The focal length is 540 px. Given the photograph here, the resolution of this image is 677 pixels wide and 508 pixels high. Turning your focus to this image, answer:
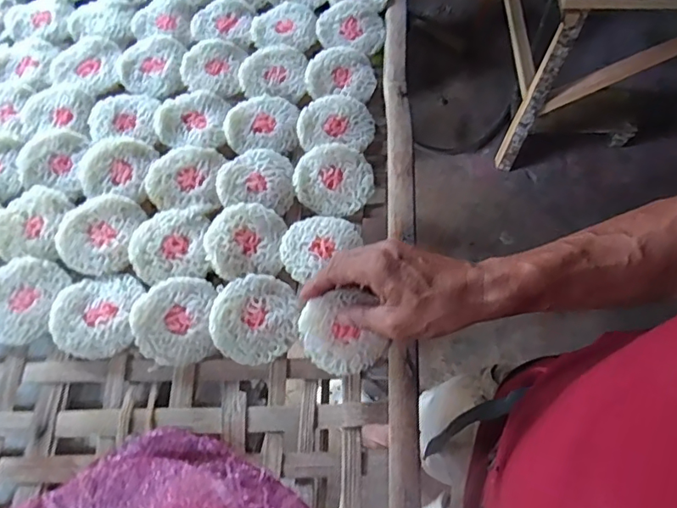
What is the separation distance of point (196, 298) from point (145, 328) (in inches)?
1.90

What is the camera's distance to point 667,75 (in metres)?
1.569

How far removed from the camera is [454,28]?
1689 millimetres

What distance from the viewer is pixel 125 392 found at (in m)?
0.476

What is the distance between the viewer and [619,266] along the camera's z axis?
0.380 metres

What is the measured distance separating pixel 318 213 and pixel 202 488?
26.0cm

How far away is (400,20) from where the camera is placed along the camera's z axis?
615 millimetres

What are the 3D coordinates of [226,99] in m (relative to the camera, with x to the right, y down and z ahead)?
(-0.117, -0.165, 0.580)

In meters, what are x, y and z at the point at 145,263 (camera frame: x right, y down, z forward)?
(-0.173, 0.008, 0.504)

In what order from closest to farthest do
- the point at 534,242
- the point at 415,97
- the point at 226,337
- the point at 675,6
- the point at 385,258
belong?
the point at 385,258 < the point at 226,337 < the point at 675,6 < the point at 534,242 < the point at 415,97

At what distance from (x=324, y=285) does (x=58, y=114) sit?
34.9 cm

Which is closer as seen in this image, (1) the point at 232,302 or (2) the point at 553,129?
(1) the point at 232,302

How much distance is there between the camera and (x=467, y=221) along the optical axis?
1.466 metres

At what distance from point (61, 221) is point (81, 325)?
106mm

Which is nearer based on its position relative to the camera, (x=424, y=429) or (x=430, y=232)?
(x=424, y=429)

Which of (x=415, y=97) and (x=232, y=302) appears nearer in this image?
(x=232, y=302)

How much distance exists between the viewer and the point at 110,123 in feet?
1.862

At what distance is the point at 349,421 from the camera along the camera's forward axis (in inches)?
18.14

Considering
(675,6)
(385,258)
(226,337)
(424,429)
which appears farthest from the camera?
(675,6)

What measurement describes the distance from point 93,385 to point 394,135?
0.364 meters

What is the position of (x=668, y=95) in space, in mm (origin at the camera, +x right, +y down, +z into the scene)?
(1021, -492, 1564)

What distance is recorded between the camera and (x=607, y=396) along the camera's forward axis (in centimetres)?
28.7

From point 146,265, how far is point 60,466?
174 millimetres
